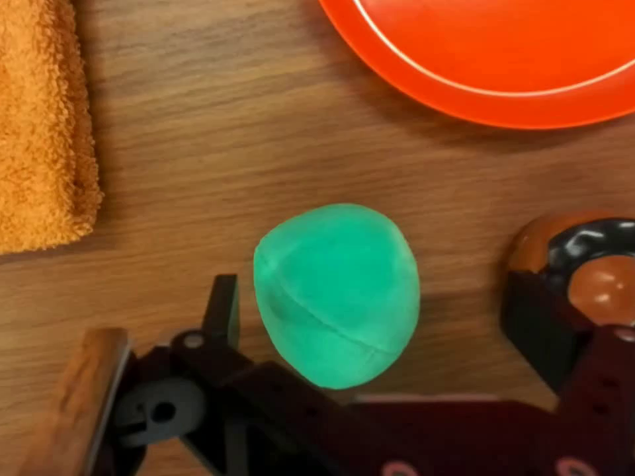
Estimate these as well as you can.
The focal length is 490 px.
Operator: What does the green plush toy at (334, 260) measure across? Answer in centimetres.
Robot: Approx. 6.0 cm
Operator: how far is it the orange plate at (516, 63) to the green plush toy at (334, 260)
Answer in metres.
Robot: Approx. 0.113 m
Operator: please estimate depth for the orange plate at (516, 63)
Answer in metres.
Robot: Approx. 0.197 m
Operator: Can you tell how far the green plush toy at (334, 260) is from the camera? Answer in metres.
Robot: Approx. 0.170 m
